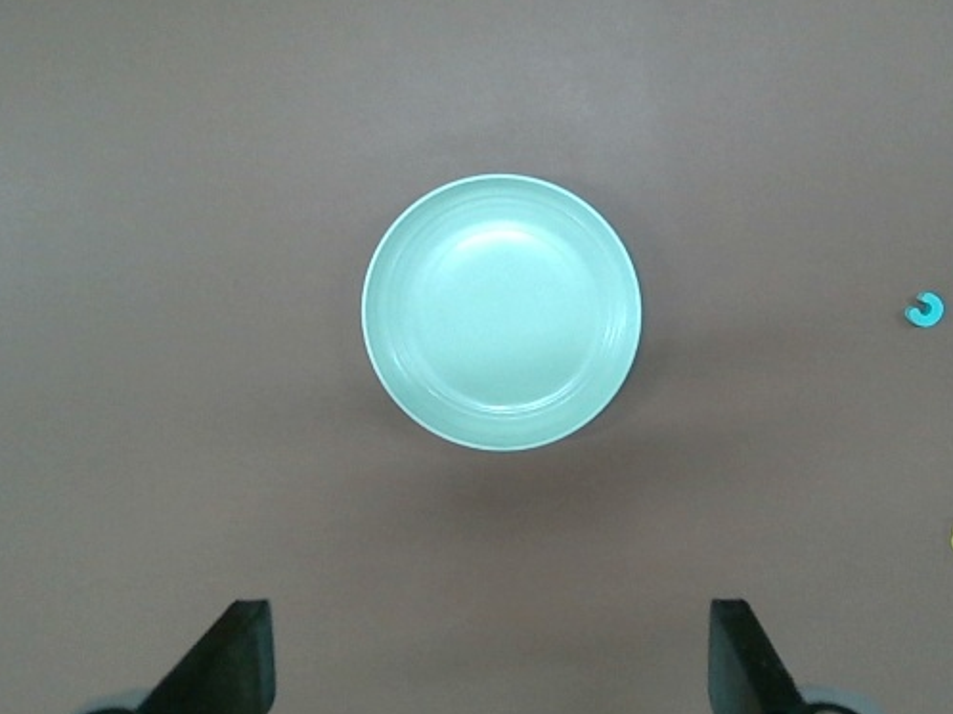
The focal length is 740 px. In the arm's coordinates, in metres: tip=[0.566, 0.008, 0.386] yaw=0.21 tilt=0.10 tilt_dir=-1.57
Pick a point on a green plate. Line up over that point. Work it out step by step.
Green plate: at (500, 314)
Spot straight below the gripper: (536, 323)
Error right in the picture ≈ -0.026 m
Error up in the picture ≈ 0.007 m
Picture right, in the arm's axes = (cos(yaw), sin(yaw)) = (cos(0.21), sin(0.21)) = (0.978, 0.208)
Picture up, in the arm's axes = (-sin(yaw), cos(yaw)) = (-0.208, 0.978)
Move = error right * picture right + error up * picture up = -0.026 * (0.978, 0.208) + 0.007 * (-0.208, 0.978) = (-0.027, 0.001) m
New position = tip + move = (0.566, 0.008) + (-0.027, 0.001) = (0.539, 0.009) m
Length of the move = sqrt((-0.027)^2 + 0.001^2) = 0.027 m
Lined up before moving (within 0.02 m)? 0.027 >= 0.02, so no
